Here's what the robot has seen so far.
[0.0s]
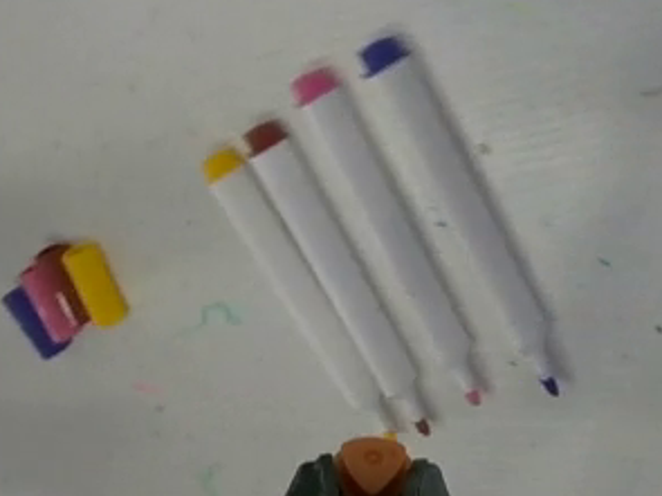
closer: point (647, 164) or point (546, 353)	point (647, 164)
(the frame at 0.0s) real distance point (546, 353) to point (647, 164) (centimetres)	7
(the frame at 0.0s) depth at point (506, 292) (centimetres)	25
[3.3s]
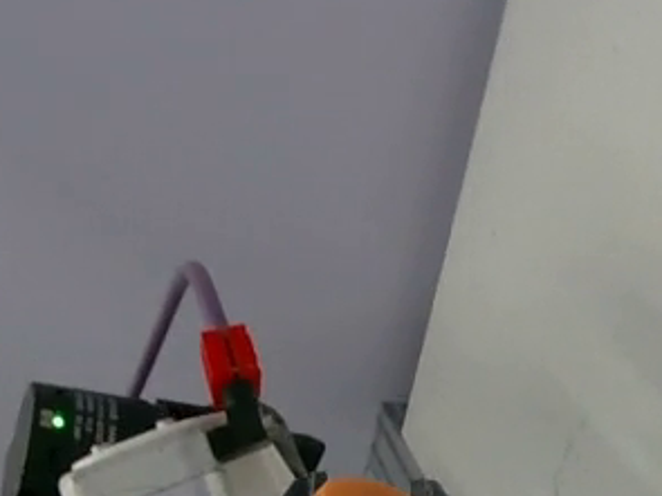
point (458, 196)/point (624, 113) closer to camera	point (624, 113)
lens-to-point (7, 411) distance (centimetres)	78
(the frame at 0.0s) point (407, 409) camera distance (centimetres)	28
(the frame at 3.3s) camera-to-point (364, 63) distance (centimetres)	74
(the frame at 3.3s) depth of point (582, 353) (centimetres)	55
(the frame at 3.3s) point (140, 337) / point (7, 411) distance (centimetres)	13
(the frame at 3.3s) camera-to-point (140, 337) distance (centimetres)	79
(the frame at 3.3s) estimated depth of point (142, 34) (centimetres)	69
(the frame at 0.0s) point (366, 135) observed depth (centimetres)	25
